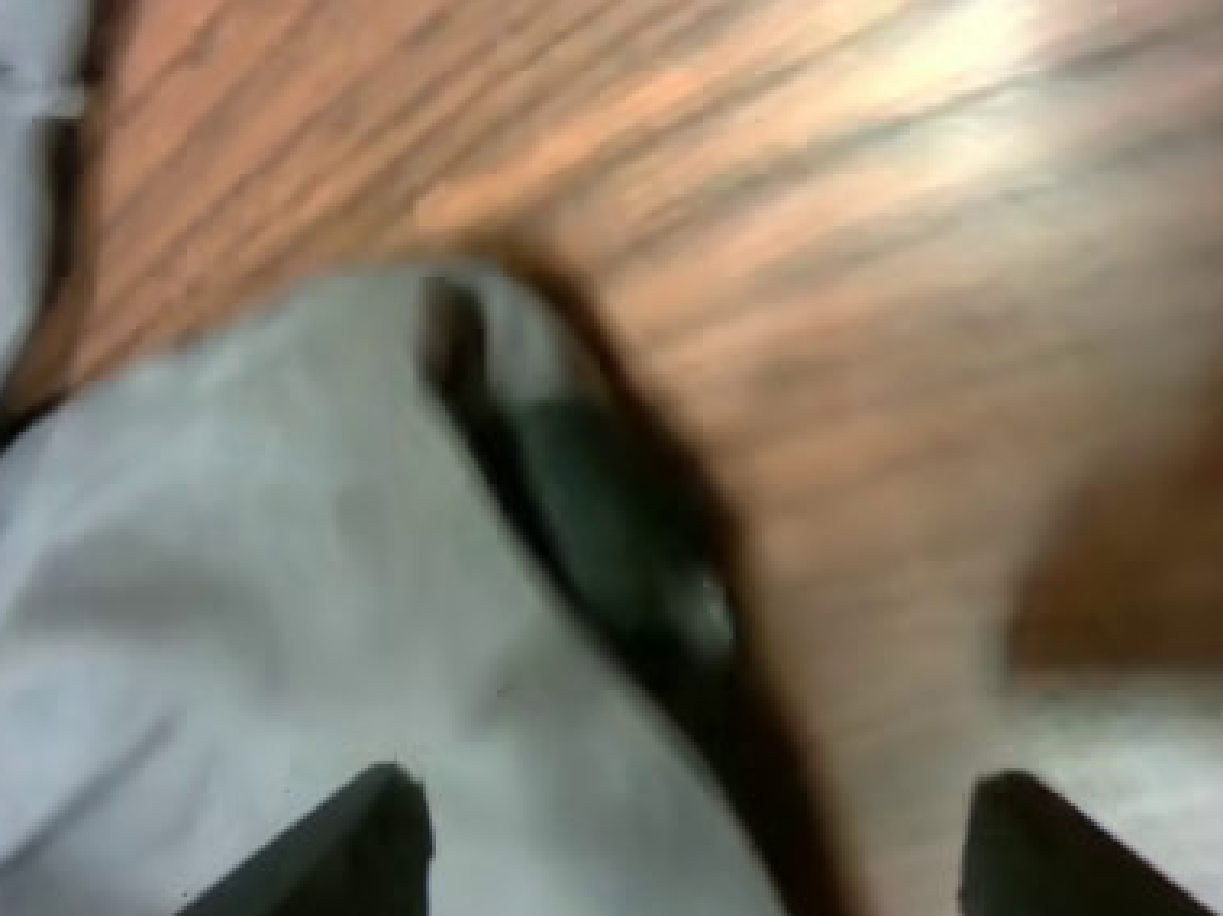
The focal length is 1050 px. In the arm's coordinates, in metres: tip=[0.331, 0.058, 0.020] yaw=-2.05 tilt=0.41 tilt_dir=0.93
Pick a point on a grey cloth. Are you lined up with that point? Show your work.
Grey cloth: at (224, 607)
Where the gripper would land: (799, 654)
Error right in the image ≈ -0.082 m
Error up in the image ≈ -0.009 m (measured in the arm's xy plane; from this camera angle, the point appears above the landing spot)
Image right, in the arm's axes = (cos(yaw), sin(yaw)) = (cos(-2.05), sin(-2.05)) = (-0.461, -0.887)
Image up, in the arm's axes = (-sin(yaw), cos(yaw)) = (0.887, -0.461)
Move = error right × image right + error up × image up = -0.082 × (-0.461, -0.887) + (-0.009) × (0.887, -0.461) = (0.030, 0.077) m
Goal = tip + move = (0.331, 0.058) + (0.030, 0.077) = (0.361, 0.135) m
Length of the move = √(0.030² + 0.077²) = 0.083 m
Lined up (within 0.02 m)? 0.083 ≥ 0.02, so no
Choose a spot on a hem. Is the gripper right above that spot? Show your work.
Hem: at (601, 527)
Where the gripper would land: (799, 654)
Error right in the image ≈ -0.022 m
Error up in the image ≈ 0.014 m
Image right, in the arm's axes = (cos(yaw), sin(yaw)) = (cos(-2.05), sin(-2.05)) = (-0.461, -0.887)
Image up, in the arm's axes = (-sin(yaw), cos(yaw)) = (0.887, -0.461)
Move = error right × image right + error up × image up = -0.022 × (-0.461, -0.887) + 0.014 × (0.887, -0.461) = (0.023, 0.013) m
Goal = tip + move = (0.331, 0.058) + (0.023, 0.013) = (0.354, 0.071) m
Length of the move = √(0.023² + 0.013²) = 0.026 m
Lined up (within 0.02 m)? 0.026 ≥ 0.02, so no
